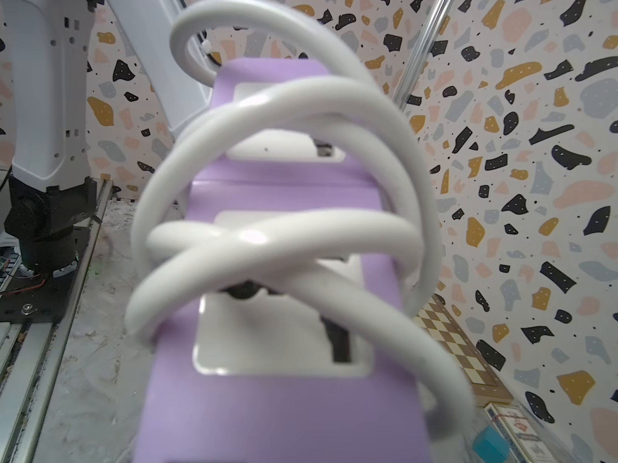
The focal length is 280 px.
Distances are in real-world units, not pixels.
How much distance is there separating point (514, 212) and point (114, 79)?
86.8 centimetres

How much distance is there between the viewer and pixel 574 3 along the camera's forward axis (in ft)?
1.835

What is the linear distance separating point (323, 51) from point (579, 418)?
707 millimetres

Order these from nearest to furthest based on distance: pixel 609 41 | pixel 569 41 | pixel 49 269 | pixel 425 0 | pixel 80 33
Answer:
pixel 80 33 → pixel 49 269 → pixel 609 41 → pixel 569 41 → pixel 425 0

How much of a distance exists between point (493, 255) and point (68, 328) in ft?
2.506

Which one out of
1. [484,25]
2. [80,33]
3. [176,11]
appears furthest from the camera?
[484,25]

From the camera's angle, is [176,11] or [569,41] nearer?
[176,11]

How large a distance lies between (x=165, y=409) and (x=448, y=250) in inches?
30.11

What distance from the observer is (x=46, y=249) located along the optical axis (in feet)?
1.138

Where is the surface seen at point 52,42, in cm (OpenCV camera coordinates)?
(-24.4, -16.8, 23.8)

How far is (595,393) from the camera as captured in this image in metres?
0.504

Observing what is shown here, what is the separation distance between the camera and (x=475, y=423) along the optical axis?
0.463 m

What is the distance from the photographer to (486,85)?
26.47 inches

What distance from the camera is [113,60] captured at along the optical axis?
21.04 inches

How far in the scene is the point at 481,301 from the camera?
65.2 centimetres

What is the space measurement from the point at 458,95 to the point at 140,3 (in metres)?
0.728

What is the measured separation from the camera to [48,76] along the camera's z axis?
24.7 centimetres

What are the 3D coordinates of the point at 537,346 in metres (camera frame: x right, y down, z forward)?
(0.417, 0.197, 0.569)

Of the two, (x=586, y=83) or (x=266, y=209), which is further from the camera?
(x=586, y=83)

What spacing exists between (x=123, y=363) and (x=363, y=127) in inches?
15.58

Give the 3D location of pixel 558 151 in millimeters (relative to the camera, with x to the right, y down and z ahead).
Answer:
(450, -137, 564)

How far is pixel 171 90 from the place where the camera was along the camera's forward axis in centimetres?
22.8

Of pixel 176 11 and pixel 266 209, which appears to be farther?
pixel 176 11
